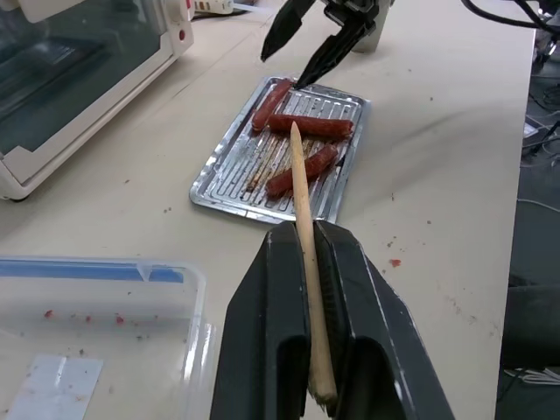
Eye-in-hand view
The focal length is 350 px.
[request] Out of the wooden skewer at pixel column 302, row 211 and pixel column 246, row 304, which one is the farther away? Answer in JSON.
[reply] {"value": "wooden skewer at pixel column 302, row 211"}
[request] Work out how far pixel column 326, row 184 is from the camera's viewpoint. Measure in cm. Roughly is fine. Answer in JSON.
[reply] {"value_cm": 33}
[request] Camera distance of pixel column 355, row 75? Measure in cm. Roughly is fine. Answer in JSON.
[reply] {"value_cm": 46}
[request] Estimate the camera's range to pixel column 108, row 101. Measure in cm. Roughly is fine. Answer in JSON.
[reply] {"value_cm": 37}
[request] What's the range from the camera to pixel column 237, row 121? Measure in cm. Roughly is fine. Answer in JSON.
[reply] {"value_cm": 39}
